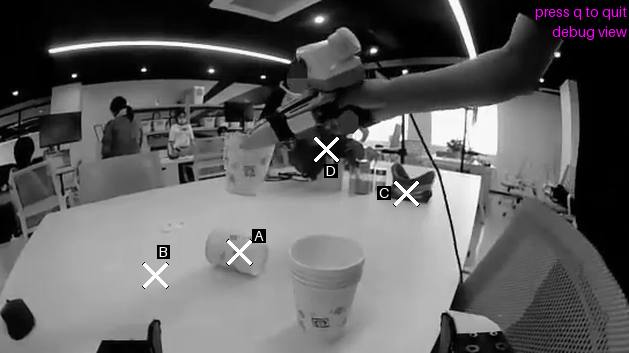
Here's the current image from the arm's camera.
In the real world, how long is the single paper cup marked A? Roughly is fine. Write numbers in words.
four inches

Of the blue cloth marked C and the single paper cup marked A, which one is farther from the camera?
the blue cloth

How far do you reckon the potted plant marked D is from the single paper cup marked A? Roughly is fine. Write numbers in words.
twenty-four inches

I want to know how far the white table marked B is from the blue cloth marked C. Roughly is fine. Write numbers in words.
thirty-one inches

